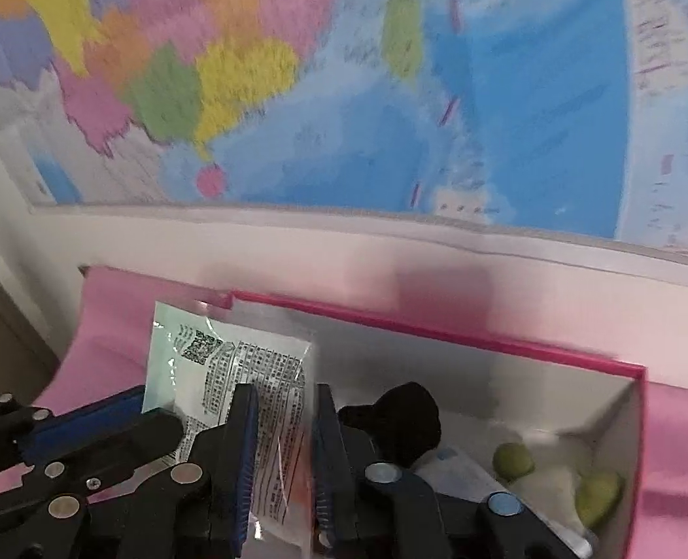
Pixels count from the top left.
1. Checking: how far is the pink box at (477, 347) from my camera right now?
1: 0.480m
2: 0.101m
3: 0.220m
3
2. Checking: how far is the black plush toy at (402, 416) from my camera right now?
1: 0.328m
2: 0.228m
2
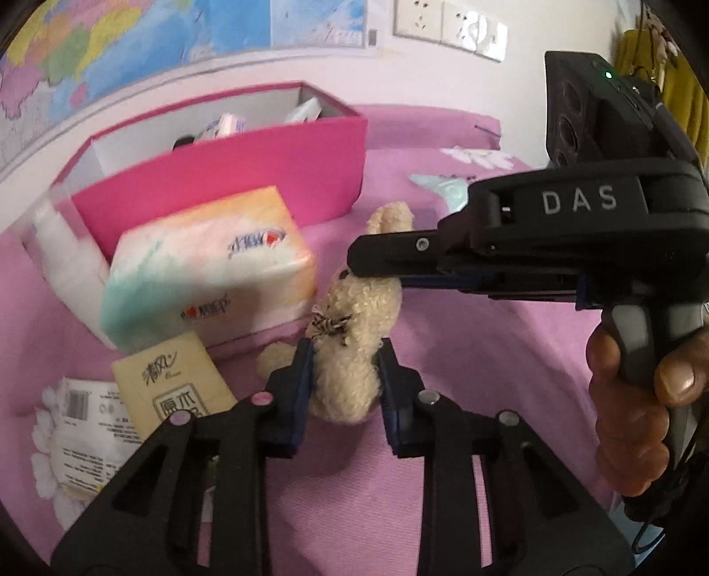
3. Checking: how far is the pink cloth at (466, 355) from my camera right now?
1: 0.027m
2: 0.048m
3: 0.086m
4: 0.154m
4
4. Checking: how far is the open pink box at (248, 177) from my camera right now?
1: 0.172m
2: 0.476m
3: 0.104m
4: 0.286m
1
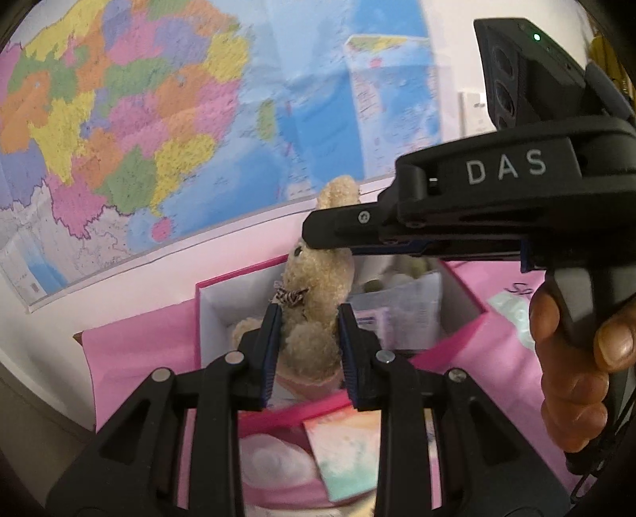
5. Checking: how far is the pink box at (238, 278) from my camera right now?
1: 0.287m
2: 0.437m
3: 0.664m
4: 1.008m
1
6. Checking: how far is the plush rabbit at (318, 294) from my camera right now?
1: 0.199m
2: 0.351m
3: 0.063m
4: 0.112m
4
